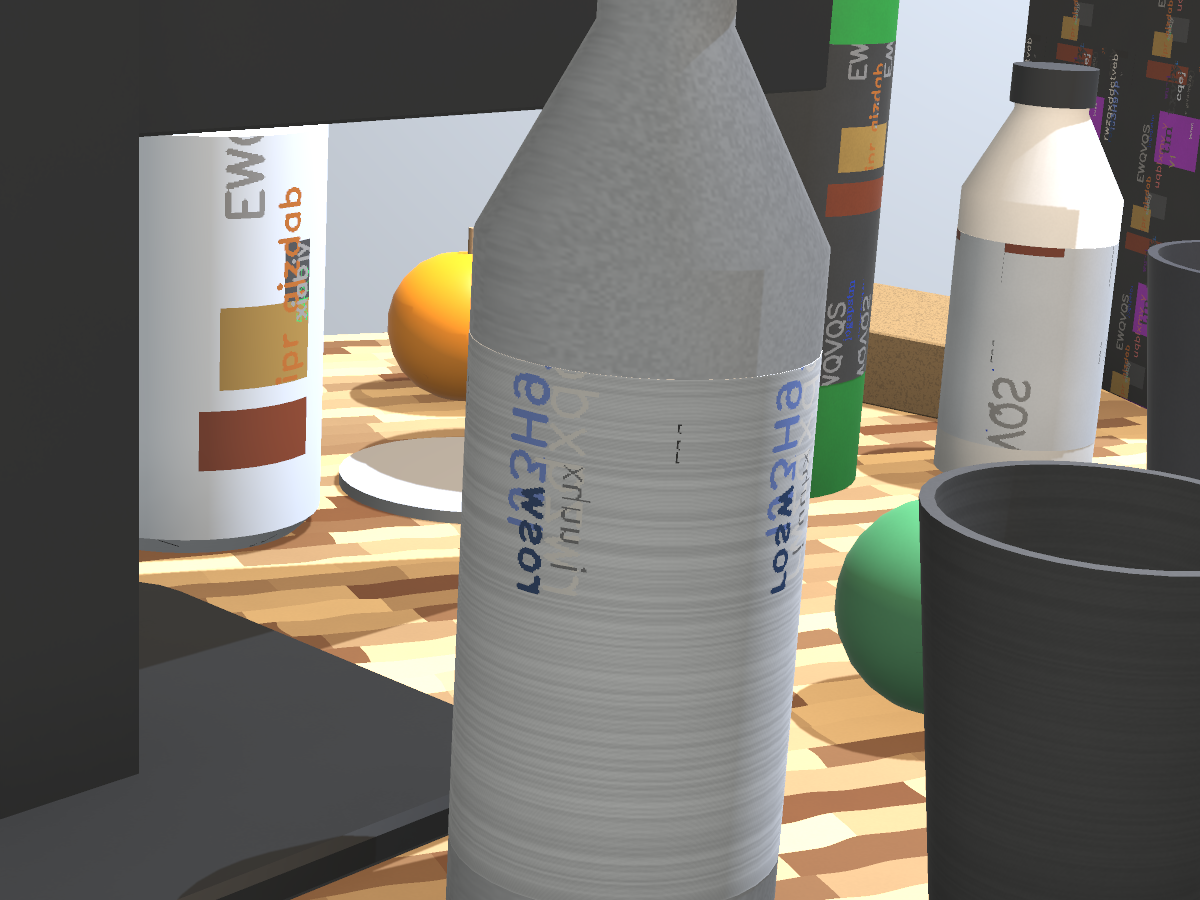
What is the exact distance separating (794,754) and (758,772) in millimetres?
113

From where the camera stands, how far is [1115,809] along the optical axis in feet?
1.305

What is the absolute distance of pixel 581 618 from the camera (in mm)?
400

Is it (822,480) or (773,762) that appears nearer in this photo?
(773,762)

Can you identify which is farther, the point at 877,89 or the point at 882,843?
the point at 877,89

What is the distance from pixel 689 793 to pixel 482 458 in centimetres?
7.5

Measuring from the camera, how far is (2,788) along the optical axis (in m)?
0.448

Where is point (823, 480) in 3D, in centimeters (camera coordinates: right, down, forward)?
(7.7, 1.1, 74.9)

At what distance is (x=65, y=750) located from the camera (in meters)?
0.459

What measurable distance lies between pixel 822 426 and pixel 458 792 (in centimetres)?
33.6

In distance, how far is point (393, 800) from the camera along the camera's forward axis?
0.470m

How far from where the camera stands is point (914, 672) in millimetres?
537

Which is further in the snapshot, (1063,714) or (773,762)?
(773,762)

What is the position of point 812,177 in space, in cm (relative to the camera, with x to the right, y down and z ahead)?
(7.0, -9.0, 71.3)

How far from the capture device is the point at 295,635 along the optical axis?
59.1 centimetres

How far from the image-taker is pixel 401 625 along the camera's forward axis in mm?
603

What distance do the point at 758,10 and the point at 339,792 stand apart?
272 mm
